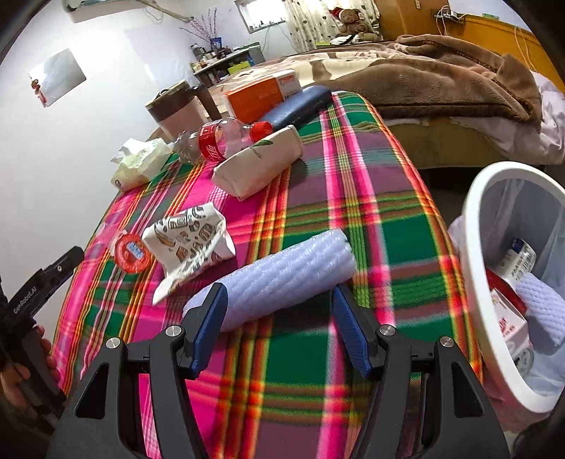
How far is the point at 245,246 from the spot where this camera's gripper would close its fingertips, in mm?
63

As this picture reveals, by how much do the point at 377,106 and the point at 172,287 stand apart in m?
0.564

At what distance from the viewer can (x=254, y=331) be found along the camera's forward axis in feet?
0.432

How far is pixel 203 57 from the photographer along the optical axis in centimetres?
177.3

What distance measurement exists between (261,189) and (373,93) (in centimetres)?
45.1

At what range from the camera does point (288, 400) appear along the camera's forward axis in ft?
0.318

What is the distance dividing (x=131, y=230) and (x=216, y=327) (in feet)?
0.891

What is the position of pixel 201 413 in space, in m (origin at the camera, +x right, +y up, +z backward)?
(-0.051, -0.119, -0.102)

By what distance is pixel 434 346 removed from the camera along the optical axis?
0.062 meters

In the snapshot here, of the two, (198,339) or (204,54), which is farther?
(204,54)

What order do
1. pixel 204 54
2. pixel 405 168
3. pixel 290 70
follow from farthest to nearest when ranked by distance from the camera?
1. pixel 204 54
2. pixel 290 70
3. pixel 405 168

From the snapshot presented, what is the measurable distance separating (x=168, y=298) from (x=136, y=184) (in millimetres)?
318

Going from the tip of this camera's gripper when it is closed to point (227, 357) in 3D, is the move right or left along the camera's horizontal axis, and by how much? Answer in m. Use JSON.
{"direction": "left", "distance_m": 0.034}

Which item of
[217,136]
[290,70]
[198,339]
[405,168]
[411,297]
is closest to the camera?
[198,339]

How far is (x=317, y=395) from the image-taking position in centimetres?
9.4

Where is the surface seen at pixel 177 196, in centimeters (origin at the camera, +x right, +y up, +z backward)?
(-14.0, 5.4, -28.2)

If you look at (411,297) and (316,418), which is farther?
(411,297)

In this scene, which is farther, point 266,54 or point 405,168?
point 266,54

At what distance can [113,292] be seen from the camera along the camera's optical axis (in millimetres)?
211

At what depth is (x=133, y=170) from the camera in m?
0.341

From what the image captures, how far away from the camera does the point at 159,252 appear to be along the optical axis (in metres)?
0.177

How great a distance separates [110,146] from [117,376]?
1.655 metres

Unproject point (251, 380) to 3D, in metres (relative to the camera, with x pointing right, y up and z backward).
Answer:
(-0.015, -0.089, -0.111)

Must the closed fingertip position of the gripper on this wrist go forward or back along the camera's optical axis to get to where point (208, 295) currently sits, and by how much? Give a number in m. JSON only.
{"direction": "back", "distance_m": 0.028}

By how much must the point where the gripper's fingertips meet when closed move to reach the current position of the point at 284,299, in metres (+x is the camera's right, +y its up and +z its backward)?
(0.003, 0.000, 0.012)

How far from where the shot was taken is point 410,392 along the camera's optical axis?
0.075 meters

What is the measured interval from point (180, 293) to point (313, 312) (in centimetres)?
11.6
